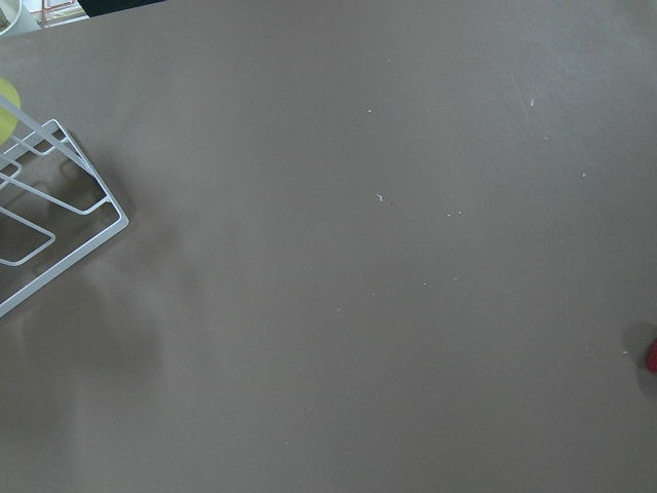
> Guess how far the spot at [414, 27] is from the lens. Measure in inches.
18 in
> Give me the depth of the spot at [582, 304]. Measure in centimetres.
38 cm
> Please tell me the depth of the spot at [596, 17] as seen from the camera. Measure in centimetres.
45 cm
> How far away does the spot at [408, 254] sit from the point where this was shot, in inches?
16 in
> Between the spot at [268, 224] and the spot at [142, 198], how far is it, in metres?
0.12 m
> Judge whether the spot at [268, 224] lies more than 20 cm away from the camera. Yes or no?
yes
